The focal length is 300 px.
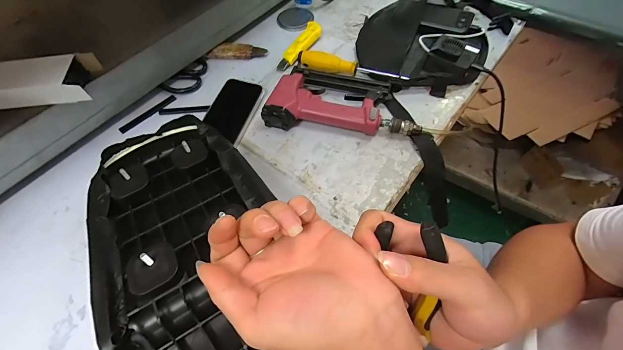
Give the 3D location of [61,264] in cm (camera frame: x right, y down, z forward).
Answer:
(-34.2, 12.2, 40.8)

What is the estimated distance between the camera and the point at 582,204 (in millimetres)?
1140

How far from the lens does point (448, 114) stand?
0.520m

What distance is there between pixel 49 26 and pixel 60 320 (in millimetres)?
480

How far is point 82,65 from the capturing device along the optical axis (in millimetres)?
455

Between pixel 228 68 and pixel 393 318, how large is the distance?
56.0 centimetres

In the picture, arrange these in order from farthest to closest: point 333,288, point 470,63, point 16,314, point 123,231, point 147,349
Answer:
point 470,63 > point 16,314 > point 123,231 > point 147,349 > point 333,288

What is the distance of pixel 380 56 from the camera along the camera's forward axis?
1.960ft

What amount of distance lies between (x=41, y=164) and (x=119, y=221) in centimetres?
23.7

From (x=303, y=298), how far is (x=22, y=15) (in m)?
0.746

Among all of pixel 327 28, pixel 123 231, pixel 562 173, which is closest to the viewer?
pixel 123 231

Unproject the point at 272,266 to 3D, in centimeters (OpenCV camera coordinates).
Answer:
(-2.8, 6.6, 21.5)

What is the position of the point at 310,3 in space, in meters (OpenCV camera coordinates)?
(-0.002, -0.391, 0.680)

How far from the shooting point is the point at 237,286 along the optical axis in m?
0.198

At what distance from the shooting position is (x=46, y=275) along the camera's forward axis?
0.401m

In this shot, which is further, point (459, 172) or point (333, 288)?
point (459, 172)

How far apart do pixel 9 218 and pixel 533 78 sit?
1.476 m

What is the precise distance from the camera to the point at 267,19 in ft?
2.161

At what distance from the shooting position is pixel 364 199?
442mm

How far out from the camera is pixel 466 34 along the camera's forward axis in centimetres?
59.4

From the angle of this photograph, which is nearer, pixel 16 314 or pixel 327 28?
pixel 16 314

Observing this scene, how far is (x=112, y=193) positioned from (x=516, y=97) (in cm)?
122.9

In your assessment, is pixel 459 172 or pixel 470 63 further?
pixel 459 172
